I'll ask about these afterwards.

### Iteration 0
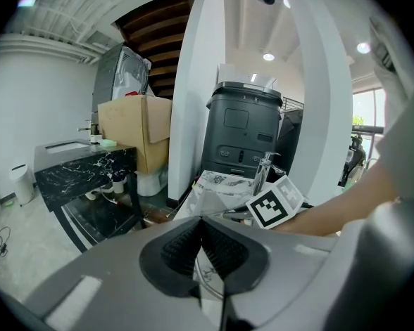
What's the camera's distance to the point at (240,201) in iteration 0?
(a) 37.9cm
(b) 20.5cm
(a) 37.9cm


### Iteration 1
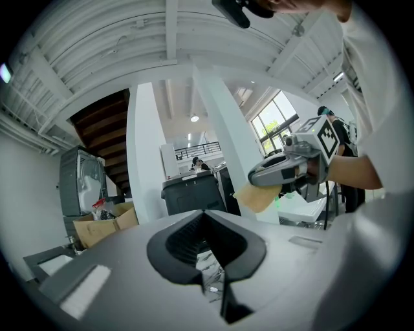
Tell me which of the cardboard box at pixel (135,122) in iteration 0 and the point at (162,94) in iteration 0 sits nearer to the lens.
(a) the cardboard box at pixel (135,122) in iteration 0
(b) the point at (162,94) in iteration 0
(a) the cardboard box at pixel (135,122) in iteration 0

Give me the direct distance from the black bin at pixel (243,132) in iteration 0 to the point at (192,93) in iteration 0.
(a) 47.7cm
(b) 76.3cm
(a) 47.7cm

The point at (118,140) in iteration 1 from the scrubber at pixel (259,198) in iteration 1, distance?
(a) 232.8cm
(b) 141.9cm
(a) 232.8cm

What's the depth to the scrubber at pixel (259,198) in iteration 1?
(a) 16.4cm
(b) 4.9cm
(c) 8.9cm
(a) 16.4cm

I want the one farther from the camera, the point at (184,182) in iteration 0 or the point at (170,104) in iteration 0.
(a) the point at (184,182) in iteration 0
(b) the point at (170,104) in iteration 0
(a) the point at (184,182) in iteration 0

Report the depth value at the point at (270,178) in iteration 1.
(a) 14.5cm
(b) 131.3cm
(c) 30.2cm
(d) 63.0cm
(a) 14.5cm

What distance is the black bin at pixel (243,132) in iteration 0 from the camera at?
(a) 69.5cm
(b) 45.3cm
(a) 69.5cm

